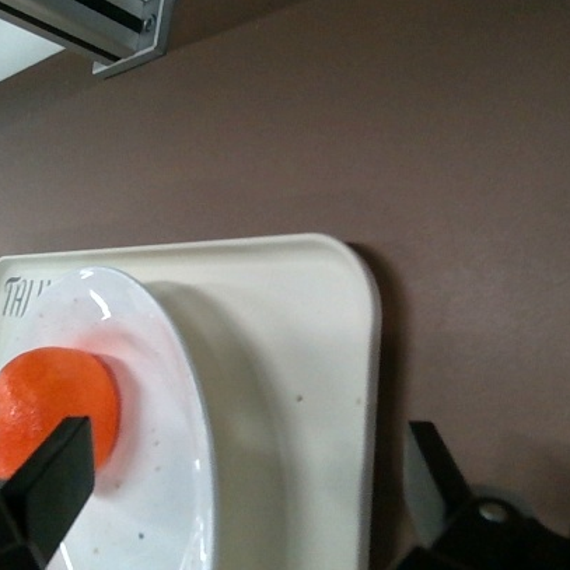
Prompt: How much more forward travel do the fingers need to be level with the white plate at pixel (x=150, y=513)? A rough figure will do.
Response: 4 in

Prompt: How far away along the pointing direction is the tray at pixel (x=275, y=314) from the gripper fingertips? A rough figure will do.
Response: 3 in

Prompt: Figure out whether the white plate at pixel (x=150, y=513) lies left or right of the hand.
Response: left

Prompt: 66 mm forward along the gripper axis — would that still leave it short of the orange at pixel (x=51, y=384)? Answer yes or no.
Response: yes

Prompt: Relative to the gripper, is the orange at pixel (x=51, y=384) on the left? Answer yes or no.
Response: yes

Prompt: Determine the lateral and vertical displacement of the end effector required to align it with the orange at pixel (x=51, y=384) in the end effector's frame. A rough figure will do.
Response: left: 4 in and down: 1 in

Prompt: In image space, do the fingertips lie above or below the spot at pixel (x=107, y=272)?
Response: below

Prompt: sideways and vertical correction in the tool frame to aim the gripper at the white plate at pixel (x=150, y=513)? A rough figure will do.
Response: left: 2 in and down: 4 in

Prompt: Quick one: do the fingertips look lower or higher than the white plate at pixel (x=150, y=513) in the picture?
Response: higher

